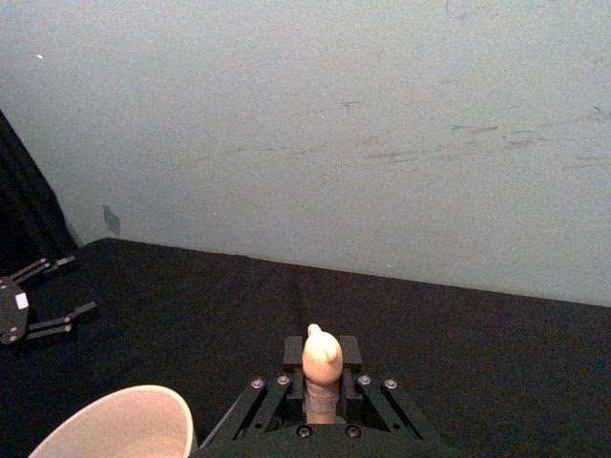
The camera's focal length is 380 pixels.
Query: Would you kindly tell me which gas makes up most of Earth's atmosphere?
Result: Nitrogen
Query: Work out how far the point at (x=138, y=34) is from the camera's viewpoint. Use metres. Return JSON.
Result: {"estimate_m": 0.492}
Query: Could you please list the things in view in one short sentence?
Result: I can see a black gripper, a pale rounded object between its jaws, a light-coloured container, another dark mechanical arm or gripper at the left, a black cloth and a scuffed pale wall.
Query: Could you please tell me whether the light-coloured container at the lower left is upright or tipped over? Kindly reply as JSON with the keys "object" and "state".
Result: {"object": "light-coloured container", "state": "upright"}
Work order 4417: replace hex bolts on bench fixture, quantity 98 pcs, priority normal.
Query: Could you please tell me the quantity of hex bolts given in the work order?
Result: 98 pcs
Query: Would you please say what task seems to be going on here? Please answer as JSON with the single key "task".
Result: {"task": "holding a small pale rounded object in the gripper, possibly to place it in a container"}
